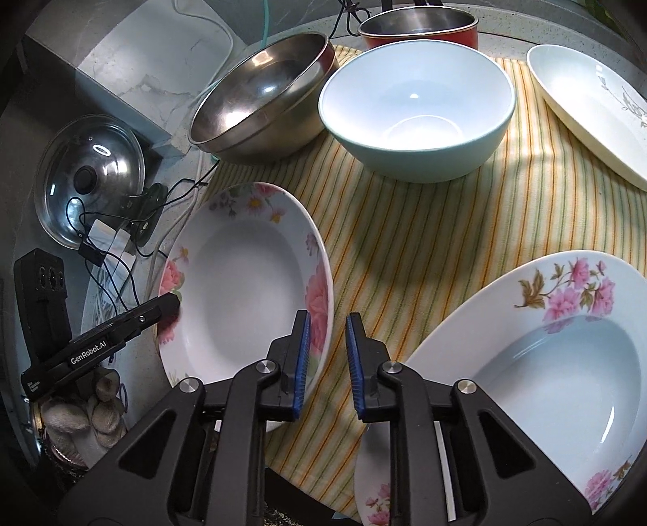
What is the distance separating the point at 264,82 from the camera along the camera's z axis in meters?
0.20

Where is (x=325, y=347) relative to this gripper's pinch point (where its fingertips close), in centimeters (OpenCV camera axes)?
(0.0, 0.5, -1.9)

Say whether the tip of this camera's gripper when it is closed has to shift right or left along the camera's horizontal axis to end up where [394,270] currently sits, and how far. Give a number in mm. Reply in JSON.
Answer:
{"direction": "right", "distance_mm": 39}

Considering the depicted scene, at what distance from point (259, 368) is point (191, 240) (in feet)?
0.53

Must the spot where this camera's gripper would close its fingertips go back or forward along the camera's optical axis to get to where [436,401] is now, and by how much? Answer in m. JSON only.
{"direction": "back", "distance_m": 0.065}

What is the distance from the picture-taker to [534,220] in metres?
0.10

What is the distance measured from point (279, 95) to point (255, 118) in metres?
0.02

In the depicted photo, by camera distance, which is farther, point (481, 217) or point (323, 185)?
point (323, 185)

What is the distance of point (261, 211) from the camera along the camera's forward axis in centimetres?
16.8

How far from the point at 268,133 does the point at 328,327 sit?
4.94 inches

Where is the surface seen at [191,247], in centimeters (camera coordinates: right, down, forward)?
(-11.7, -0.9, 19.8)

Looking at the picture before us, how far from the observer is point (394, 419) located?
0.06 meters

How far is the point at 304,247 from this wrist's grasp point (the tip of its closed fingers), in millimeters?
45

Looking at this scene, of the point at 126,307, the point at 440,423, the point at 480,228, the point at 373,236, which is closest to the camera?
the point at 440,423

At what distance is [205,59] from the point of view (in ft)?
1.17

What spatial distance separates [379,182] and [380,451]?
15.6 centimetres

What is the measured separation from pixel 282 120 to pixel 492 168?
0.451 ft

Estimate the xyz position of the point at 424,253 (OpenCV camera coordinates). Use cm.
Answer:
(5.6, -0.2, 13.2)

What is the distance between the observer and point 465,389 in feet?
0.20

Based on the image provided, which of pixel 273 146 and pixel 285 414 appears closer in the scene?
pixel 285 414

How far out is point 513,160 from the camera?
0.12 meters

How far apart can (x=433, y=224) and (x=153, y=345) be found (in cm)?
37.0

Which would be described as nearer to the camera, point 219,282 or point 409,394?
point 409,394

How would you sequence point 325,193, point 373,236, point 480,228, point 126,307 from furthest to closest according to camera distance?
point 126,307 → point 325,193 → point 373,236 → point 480,228

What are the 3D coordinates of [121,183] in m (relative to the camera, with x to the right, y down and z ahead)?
(-0.453, -0.165, 0.406)

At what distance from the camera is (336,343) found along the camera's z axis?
14.1 cm

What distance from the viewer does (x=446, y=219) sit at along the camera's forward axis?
131 mm
